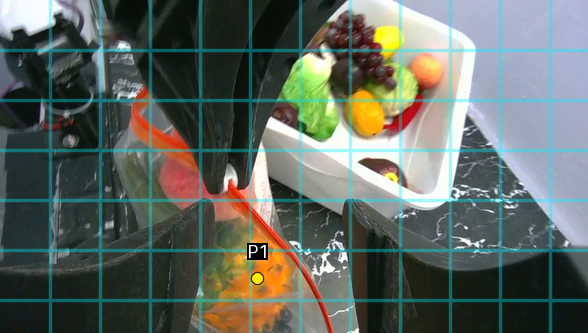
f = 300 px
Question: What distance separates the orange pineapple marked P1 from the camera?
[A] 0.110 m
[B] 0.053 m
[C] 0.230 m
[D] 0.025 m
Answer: [C] 0.230 m

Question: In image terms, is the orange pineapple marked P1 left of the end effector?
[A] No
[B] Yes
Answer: [B] Yes

